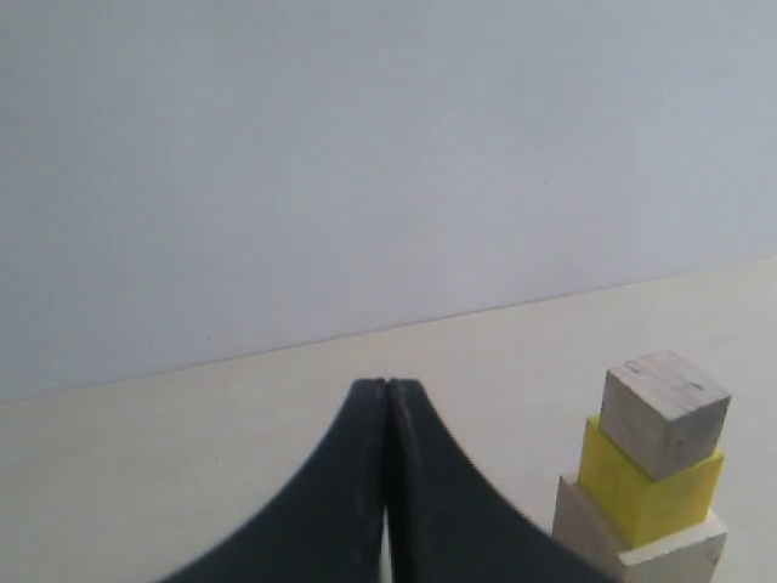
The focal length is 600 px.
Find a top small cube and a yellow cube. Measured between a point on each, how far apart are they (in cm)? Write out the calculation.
Top small cube: at (664, 409), depth ≈ 34.3 cm
Yellow cube: at (648, 509), depth ≈ 37.1 cm
Offset in the image plane ≈ 6.8 cm
Depth offset = 37.1 − 34.3 = 2.8 cm
Total distance = √(offset in the image plane² + depth offset²) = √(6.8² + 2.8²) = 7.4 cm
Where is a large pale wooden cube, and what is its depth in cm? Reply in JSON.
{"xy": [684, 558], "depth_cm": 39.5}
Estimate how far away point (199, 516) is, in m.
0.510
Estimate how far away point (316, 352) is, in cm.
69.6
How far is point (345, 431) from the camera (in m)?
0.093
